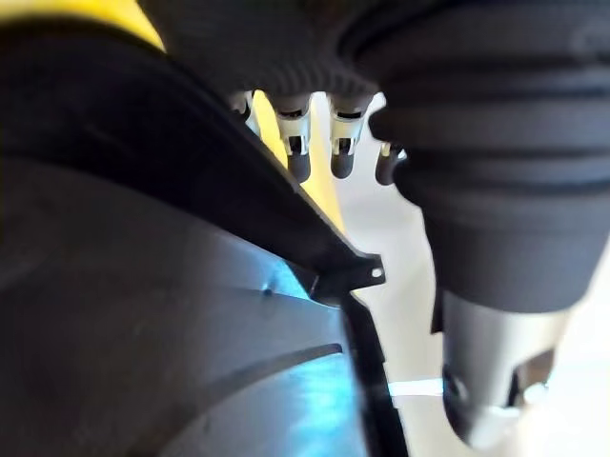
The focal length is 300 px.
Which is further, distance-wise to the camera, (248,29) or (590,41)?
(248,29)

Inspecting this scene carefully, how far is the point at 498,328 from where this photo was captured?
0.065m

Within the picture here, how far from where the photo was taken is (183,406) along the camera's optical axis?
11.2 cm

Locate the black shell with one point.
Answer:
(143, 313)

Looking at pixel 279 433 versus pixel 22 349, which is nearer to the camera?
pixel 22 349

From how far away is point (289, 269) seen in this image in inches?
7.32

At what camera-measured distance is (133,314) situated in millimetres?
107

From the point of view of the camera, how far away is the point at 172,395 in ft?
0.361

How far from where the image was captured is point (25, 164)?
0.090 metres

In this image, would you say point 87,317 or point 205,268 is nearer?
point 87,317

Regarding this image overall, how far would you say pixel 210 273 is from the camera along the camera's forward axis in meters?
0.140

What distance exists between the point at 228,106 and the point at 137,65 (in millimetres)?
26

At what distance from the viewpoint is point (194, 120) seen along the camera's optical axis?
9.6 cm

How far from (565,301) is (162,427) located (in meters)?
0.123

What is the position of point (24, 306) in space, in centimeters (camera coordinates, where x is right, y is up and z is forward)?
(-8.0, -1.7, 8.3)

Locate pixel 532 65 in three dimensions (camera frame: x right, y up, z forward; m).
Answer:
(0.029, 0.024, 0.040)

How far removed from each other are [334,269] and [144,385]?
127mm

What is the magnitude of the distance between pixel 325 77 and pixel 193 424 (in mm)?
125
